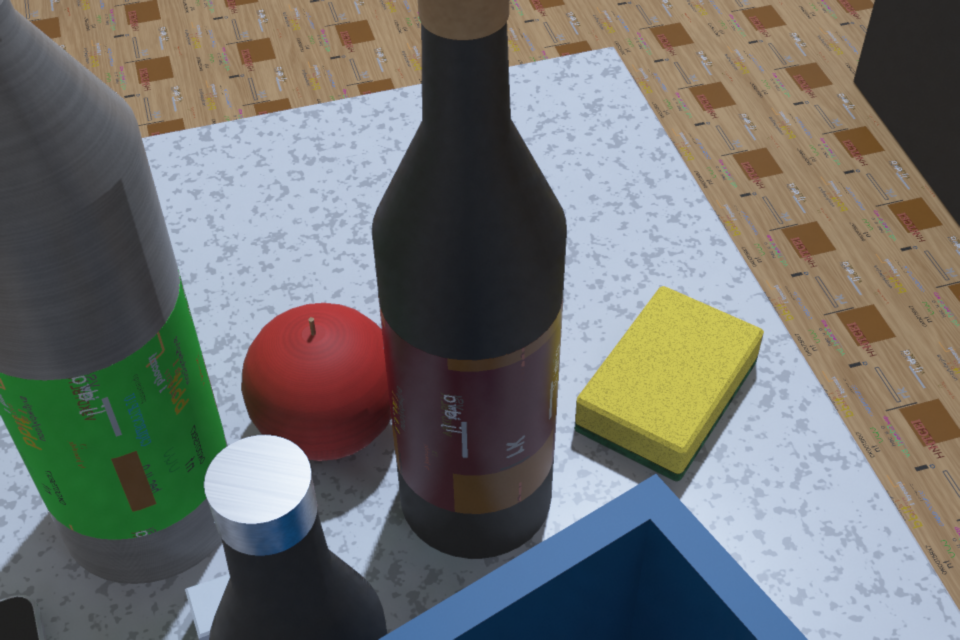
I'm trying to figure out if the sponge near 668,382 or the bottle near 471,298 is closer to the camera. Which?
A: the sponge
B: the bottle
Answer: B: the bottle
300mm — is the spot at 212,629 closer than that to the camera?
A: Yes
B: No
Answer: B: No
Give the 3D distance separating the sponge near 668,382 and the bottle near 471,298.
A: 109mm
B: 205mm
C: 58mm
Answer: B: 205mm
The spot at 255,411 is how far from the camera?
A: 601mm
B: 1084mm
C: 1955mm
D: 3525mm
Answer: A: 601mm
please estimate depth for the spot at 895,367
A: 745mm
B: 1443mm
C: 384mm
Answer: B: 1443mm
what's the real distance the spot at 570,612 to the spot at 212,629
A: 30mm
B: 60mm
C: 121mm
Answer: C: 121mm
